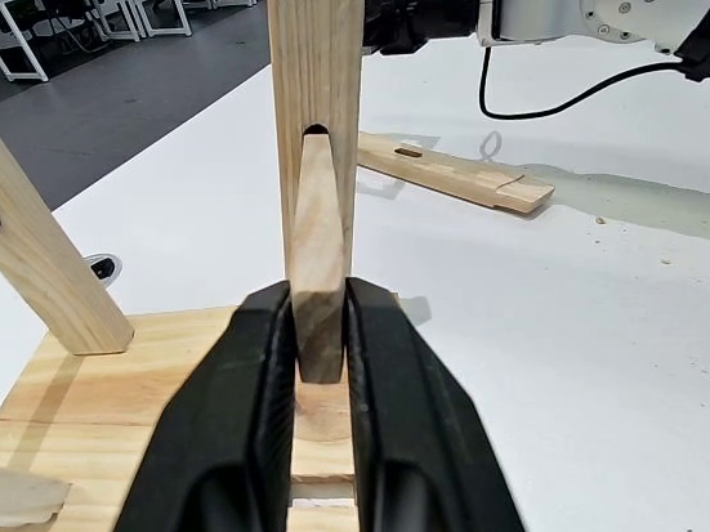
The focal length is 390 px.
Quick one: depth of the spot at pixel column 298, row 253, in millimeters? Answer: 89 mm
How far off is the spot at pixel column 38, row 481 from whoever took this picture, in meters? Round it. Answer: 0.17 m
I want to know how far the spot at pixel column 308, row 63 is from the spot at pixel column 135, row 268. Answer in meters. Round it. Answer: 0.31 m
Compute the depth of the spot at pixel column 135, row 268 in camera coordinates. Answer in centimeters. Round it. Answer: 36 cm
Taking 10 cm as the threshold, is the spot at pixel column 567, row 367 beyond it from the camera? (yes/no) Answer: yes
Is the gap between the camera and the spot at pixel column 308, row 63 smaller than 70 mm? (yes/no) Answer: no
